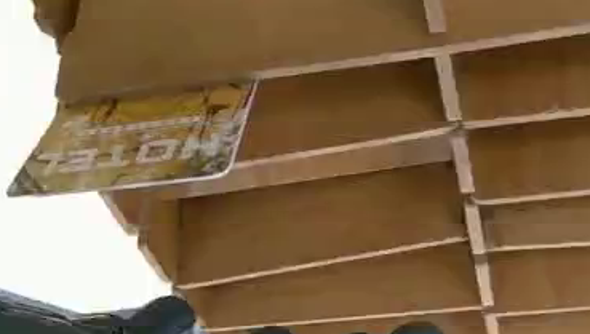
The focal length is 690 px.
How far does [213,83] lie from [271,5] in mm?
25

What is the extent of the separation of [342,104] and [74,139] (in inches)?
2.76

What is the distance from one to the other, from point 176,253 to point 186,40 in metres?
0.09

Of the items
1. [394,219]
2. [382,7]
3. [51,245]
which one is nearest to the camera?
[382,7]

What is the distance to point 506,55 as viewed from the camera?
0.580ft

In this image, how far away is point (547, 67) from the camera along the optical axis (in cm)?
17.2

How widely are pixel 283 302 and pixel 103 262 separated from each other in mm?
373

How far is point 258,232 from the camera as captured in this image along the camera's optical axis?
229 millimetres

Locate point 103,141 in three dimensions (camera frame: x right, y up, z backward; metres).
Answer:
(-0.045, 0.006, -0.162)

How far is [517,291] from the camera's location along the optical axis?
0.22 m

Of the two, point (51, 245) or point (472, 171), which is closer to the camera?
point (472, 171)

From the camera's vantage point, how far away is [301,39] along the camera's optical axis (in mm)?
166

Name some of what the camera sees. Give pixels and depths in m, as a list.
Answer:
- card [133, 139]: 0.159 m

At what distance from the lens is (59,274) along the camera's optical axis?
23.68 inches

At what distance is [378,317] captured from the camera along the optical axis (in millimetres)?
232

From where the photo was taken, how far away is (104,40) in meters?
0.18

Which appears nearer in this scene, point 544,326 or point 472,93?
point 472,93

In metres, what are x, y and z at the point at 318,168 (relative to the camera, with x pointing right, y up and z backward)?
(0.007, -0.001, -0.215)
